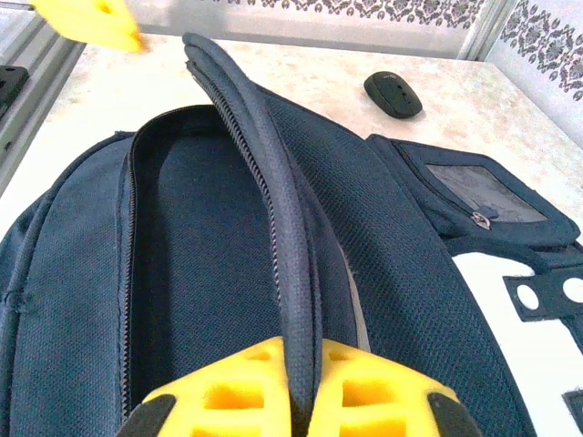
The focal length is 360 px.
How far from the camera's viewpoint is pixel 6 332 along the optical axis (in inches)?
4.70

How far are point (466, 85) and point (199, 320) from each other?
633 mm

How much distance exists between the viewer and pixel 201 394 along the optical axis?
0.213 feet

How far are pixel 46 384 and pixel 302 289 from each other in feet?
0.314

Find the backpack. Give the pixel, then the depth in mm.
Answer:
(274,182), 86 mm

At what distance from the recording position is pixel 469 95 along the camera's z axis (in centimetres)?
57.7

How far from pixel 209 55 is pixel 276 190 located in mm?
63

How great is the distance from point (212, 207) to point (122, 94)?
36.4cm

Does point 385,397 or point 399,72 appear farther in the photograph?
point 399,72

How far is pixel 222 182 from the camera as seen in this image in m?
0.175

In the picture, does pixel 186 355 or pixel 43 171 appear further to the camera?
pixel 43 171

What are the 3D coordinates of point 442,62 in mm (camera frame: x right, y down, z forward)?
(275, -293, 650)

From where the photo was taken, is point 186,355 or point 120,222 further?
point 120,222

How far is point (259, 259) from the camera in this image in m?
0.151

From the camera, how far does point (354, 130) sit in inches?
18.20

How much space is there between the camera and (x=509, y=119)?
0.539 m

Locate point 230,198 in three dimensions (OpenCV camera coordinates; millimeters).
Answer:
(-29, -12, 170)

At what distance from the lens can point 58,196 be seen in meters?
0.169
